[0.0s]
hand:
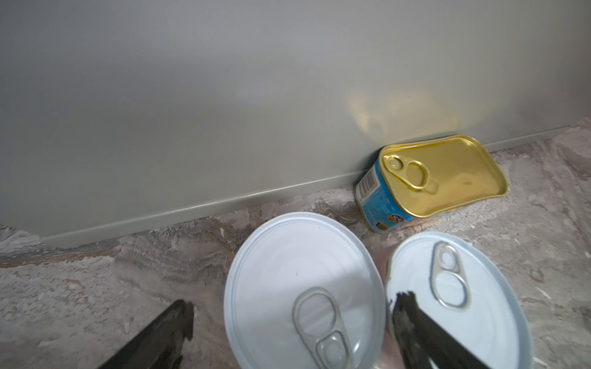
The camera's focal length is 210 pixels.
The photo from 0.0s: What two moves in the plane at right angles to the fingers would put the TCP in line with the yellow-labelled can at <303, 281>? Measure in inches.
0.3 inches to the right, then 0.2 inches up
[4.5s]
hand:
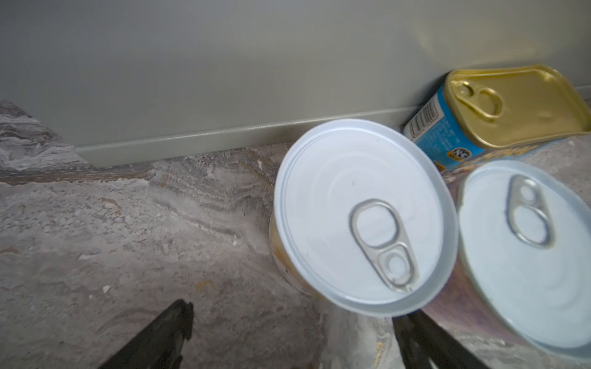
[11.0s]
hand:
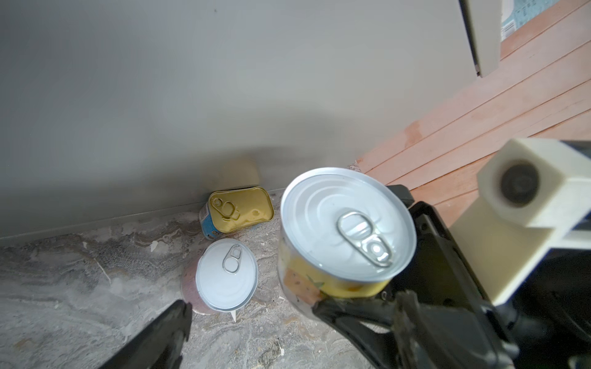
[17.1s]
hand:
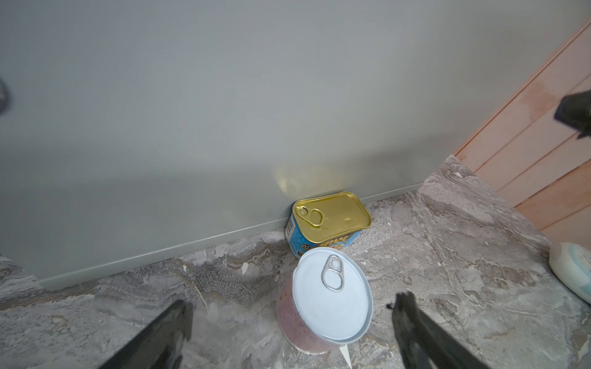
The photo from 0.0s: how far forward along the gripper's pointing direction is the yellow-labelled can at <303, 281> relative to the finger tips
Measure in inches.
0.4 inches
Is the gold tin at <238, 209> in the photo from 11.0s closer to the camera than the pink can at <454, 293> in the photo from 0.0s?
no
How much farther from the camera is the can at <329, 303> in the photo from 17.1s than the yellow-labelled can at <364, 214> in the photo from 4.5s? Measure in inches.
3.6 inches
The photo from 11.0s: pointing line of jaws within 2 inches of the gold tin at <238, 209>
no
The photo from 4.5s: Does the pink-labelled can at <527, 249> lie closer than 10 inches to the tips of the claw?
yes
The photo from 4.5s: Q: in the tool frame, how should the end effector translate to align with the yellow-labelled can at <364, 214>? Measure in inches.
1.2 inches to the right, then 1.6 inches up
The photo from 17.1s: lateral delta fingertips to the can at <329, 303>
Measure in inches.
1.4 inches to the right
